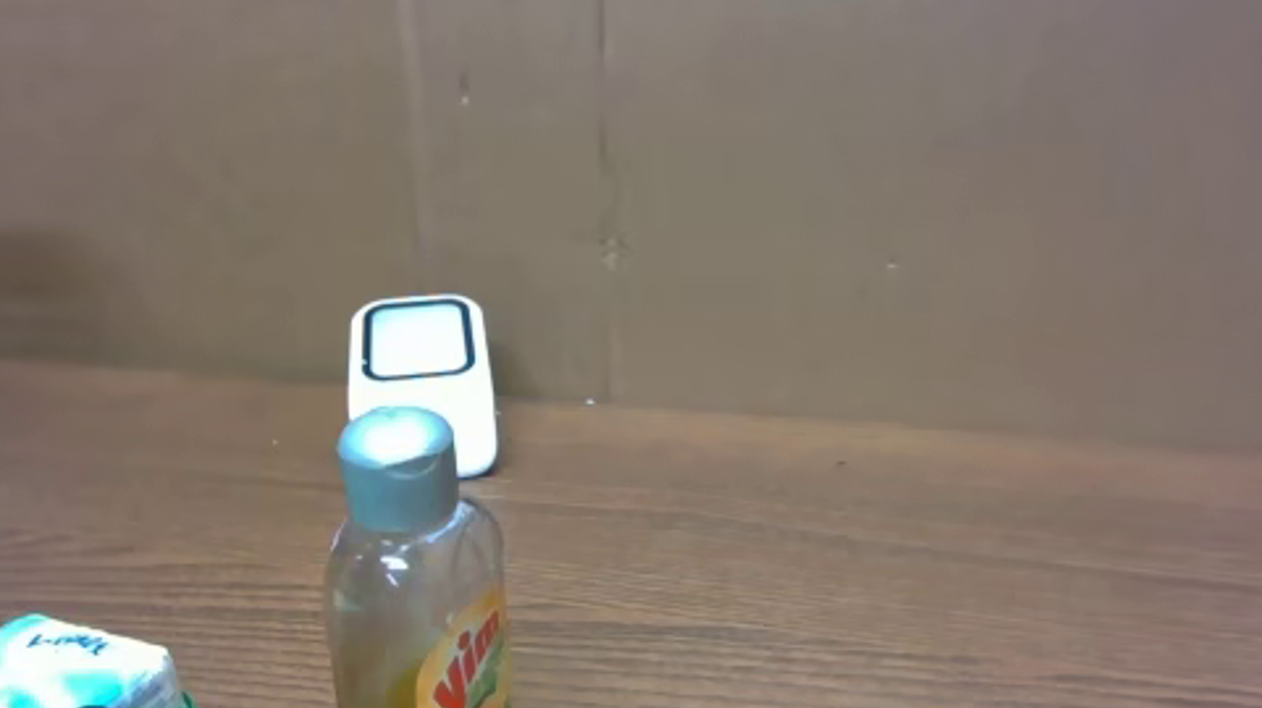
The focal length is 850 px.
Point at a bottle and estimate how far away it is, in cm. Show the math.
Position in the image: (418, 617)
Edge pixels: (333, 668), (508, 650)
Size in the image = √((508 − 333)² + (668 − 650)²) = 176 px
Physical size ≈ 5.1 cm
Depth = focal length × physical size / size in the image = 850 × 5.1 / 176 = 24.6 cm
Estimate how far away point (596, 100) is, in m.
0.57
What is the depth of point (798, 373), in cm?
61.0
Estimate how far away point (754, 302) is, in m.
0.60
